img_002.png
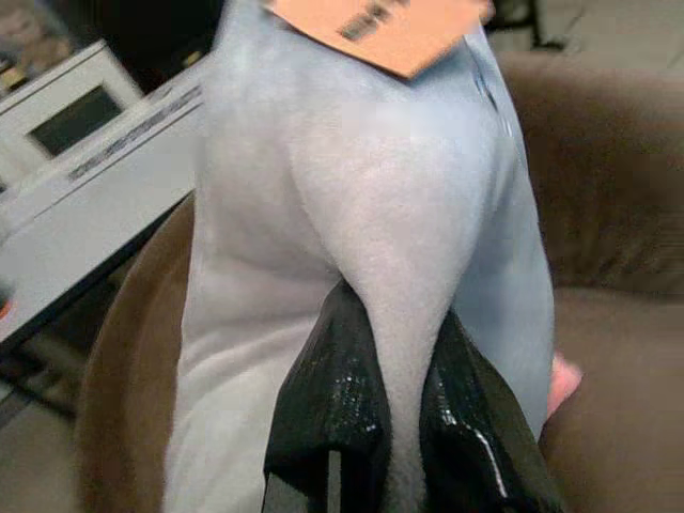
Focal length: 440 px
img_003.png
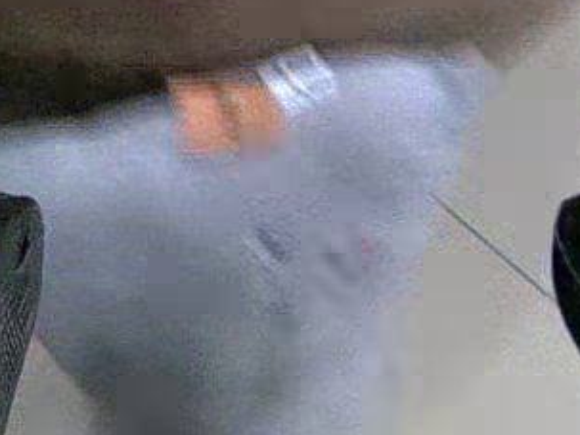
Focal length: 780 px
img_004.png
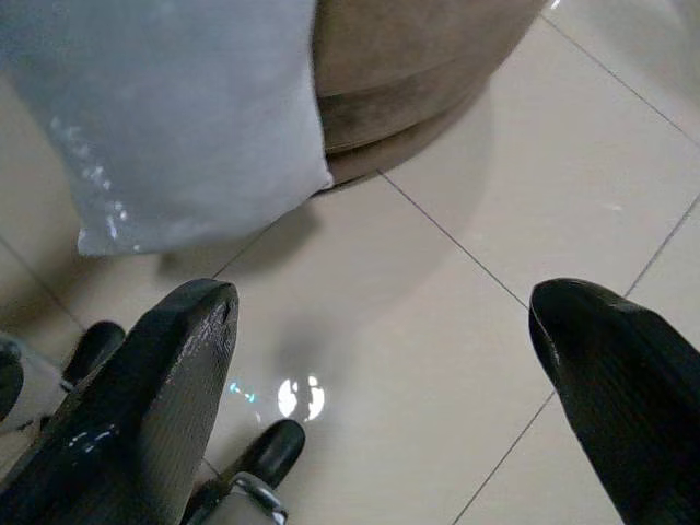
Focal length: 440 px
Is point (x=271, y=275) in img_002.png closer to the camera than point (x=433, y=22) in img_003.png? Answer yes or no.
Yes.
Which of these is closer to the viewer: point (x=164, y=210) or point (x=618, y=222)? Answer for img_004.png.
point (x=164, y=210)
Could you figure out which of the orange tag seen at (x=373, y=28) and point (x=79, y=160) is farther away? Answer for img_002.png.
point (x=79, y=160)
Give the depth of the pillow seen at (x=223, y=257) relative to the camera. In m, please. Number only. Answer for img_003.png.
0.380
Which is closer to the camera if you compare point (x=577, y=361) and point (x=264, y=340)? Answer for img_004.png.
point (x=577, y=361)
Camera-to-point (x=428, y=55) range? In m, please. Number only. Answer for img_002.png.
0.104
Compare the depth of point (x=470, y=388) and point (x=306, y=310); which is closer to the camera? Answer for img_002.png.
point (x=470, y=388)
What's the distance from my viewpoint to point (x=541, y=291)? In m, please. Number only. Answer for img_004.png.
0.097
